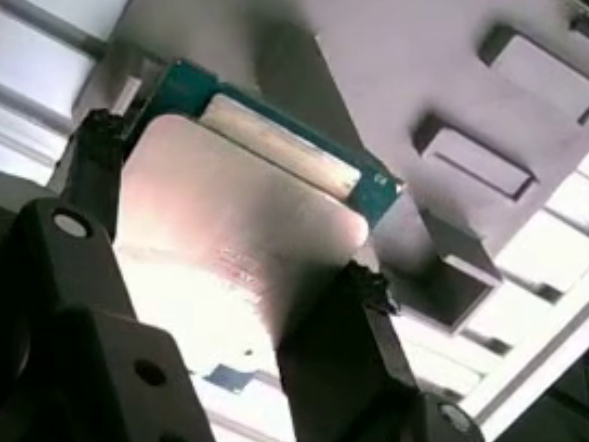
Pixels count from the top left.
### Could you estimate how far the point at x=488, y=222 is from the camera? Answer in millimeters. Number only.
442

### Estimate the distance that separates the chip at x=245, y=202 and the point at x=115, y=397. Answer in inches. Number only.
2.9

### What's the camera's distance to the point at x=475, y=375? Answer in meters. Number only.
0.499

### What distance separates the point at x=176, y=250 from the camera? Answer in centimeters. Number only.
14.7

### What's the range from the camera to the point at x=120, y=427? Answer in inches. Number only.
2.9

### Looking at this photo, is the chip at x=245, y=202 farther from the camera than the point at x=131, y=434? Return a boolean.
True

